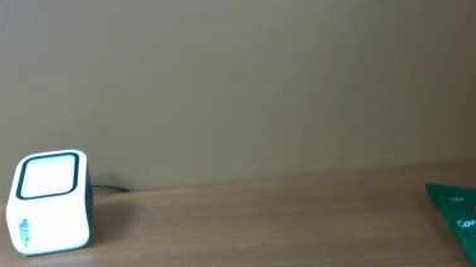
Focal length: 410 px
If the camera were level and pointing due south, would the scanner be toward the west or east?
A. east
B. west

A. east

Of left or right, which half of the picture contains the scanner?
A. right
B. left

B. left

